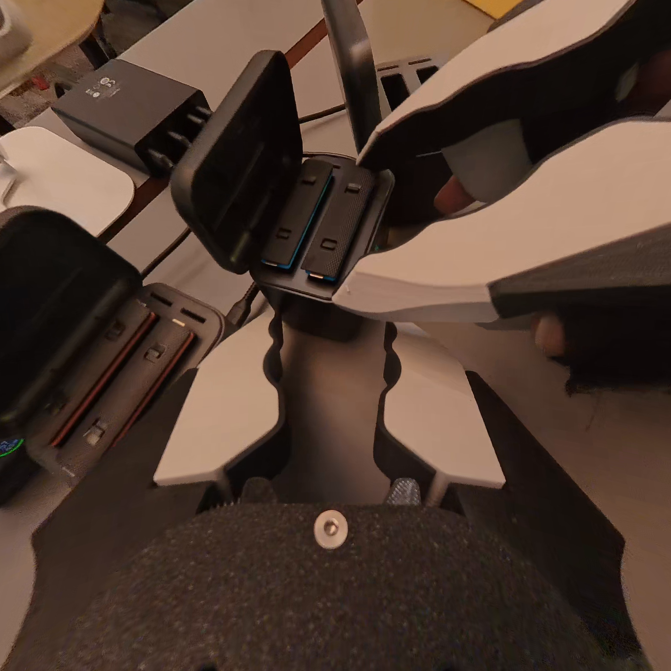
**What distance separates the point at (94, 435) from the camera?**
9.4 cm

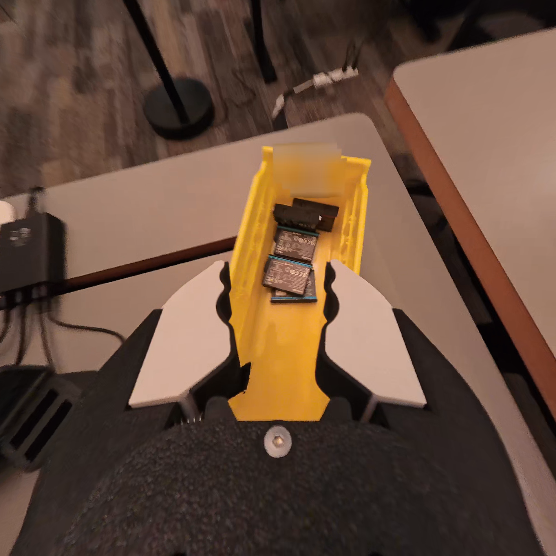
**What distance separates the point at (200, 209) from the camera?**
33.3 cm

